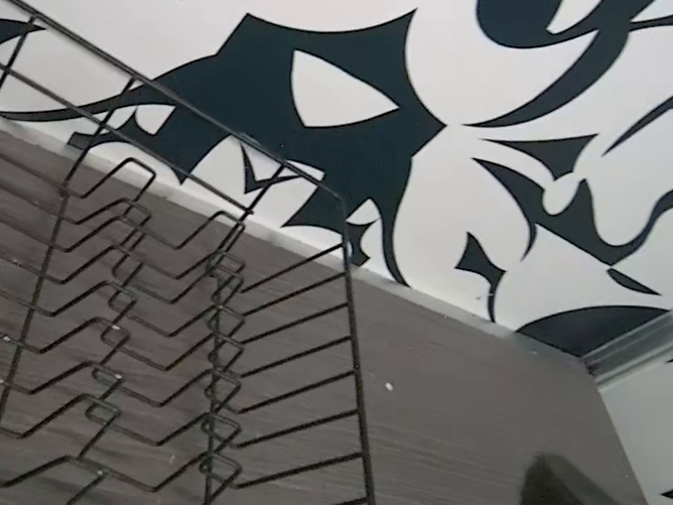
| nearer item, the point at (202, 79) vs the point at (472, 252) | The point at (202, 79). |
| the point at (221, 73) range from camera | 560mm. |
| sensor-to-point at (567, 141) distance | 717mm. |
